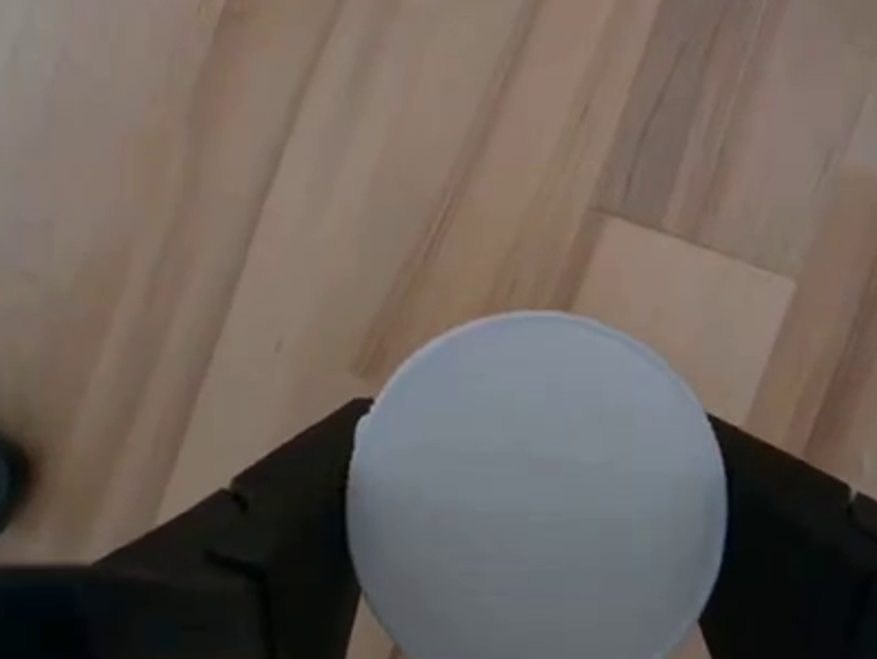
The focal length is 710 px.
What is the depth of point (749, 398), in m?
0.147
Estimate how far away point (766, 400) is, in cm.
14.7
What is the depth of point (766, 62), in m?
0.148
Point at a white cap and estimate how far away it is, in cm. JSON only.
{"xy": [537, 485], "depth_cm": 7.9}
